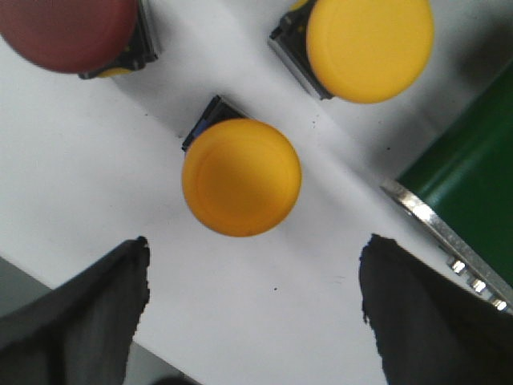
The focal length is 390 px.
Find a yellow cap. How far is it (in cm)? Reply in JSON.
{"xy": [241, 172], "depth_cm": 12.3}
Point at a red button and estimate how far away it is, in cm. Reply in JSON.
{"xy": [74, 36], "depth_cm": 10.7}
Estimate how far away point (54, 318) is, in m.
0.077
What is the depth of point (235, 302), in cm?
22.2
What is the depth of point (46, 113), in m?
0.184
